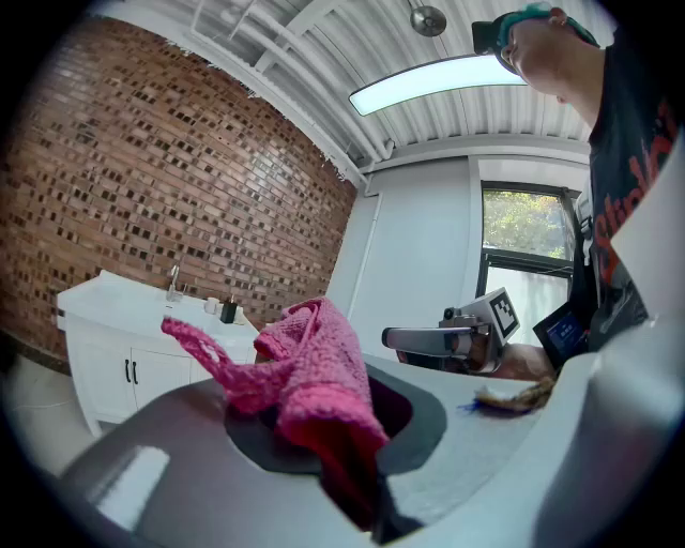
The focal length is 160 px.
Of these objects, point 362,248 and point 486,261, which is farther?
point 362,248

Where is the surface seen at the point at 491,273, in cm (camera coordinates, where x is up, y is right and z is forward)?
(-2.3, 126.2, 116.1)

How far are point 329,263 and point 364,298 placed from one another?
0.595m

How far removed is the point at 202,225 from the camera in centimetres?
84.8

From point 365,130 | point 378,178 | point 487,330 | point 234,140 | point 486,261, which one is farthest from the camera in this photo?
point 378,178

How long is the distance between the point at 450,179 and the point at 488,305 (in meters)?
1.777

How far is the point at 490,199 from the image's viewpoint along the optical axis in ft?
4.115

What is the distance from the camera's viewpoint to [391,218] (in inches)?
64.46

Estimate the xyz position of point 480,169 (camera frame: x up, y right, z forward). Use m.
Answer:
(1.063, 1.368, 1.251)

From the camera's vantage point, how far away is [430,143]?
1.454m

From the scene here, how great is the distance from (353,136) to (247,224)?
5.683ft

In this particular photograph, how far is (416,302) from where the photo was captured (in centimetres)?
124.9

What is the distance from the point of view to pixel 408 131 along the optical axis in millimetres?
1462

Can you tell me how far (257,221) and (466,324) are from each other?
1395mm

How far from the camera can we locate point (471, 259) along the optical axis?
1048 millimetres

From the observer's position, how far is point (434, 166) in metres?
1.518

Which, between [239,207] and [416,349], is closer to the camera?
[416,349]

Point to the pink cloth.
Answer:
(310,374)
